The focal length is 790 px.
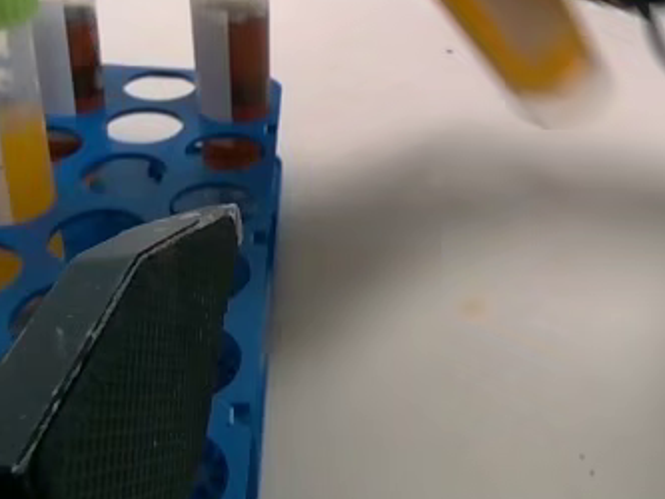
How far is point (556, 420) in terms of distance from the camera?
0.246 m

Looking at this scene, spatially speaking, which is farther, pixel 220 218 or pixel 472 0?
pixel 472 0

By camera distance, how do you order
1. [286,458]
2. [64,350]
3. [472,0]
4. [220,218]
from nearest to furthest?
[64,350] < [220,218] < [472,0] < [286,458]

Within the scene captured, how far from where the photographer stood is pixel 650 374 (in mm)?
263

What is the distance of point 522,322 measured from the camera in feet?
0.924

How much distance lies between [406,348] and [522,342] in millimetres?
41

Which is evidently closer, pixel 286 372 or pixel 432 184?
pixel 286 372

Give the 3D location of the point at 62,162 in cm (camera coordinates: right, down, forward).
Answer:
(-8.9, -3.0, 27.5)

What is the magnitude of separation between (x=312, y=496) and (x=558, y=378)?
0.092 meters

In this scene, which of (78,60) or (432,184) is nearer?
(78,60)

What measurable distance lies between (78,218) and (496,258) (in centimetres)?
15.4

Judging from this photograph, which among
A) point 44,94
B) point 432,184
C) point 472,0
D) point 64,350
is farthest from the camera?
point 432,184

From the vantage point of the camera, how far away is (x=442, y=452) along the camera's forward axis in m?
0.236

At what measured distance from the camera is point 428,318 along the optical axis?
28.2 centimetres

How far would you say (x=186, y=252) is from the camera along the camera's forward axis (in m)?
0.089

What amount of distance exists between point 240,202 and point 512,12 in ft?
0.384

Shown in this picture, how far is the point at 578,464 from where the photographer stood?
0.766ft

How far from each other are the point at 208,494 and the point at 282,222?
15.9 cm

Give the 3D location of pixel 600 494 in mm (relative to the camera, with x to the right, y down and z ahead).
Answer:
(77, 71, 225)

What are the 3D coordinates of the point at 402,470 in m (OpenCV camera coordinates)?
(0.021, 0.063, 0.230)

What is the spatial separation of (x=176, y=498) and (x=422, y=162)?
0.292m

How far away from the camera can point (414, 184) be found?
1.146 ft

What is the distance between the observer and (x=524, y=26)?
18.6cm
